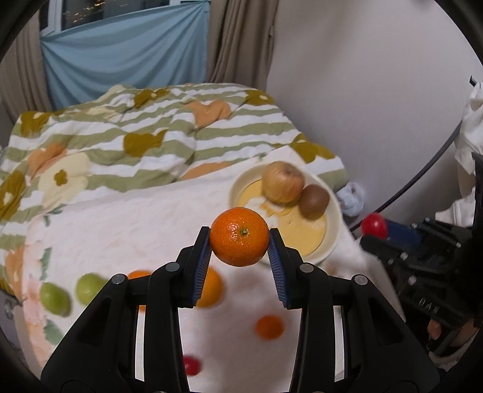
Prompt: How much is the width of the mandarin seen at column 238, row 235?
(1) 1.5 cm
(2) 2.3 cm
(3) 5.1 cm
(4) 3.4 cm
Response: (4) 3.4 cm

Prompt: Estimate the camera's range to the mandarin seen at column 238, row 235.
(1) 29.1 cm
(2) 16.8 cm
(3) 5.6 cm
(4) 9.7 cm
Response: (4) 9.7 cm

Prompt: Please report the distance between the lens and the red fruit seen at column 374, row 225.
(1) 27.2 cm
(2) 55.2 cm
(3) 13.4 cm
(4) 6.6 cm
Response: (3) 13.4 cm

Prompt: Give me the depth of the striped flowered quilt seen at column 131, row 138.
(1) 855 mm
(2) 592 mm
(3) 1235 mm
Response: (2) 592 mm

